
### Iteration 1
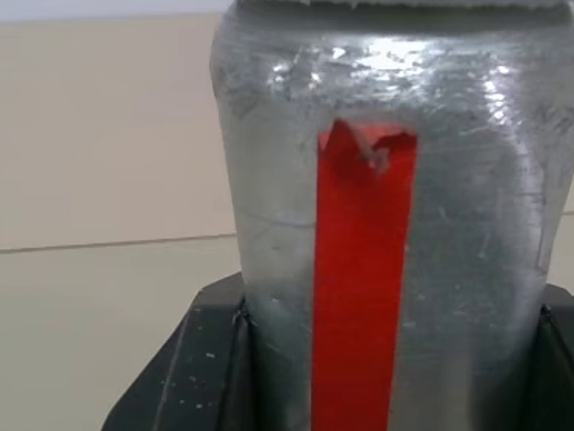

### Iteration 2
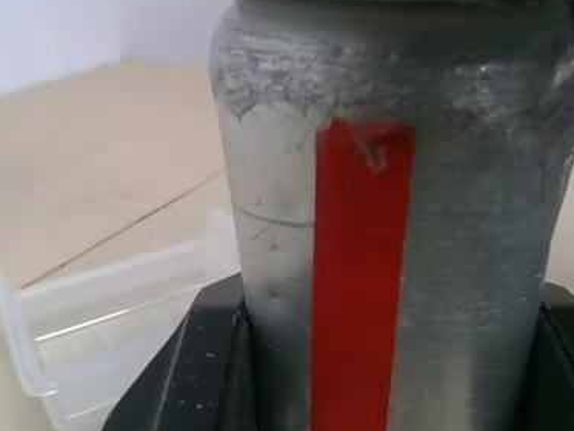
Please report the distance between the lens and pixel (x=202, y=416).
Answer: About 6.3 cm.
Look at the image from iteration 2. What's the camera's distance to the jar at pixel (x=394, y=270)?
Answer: About 6.3 cm.
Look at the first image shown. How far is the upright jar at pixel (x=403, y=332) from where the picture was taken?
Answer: About 6.4 cm.
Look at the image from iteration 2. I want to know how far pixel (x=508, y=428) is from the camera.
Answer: About 8.0 cm.
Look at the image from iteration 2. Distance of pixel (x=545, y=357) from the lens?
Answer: About 7.4 cm.
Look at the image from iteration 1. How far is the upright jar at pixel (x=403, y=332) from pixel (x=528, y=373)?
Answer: About 2.3 cm.
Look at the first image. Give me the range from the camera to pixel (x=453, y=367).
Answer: About 6.7 cm.
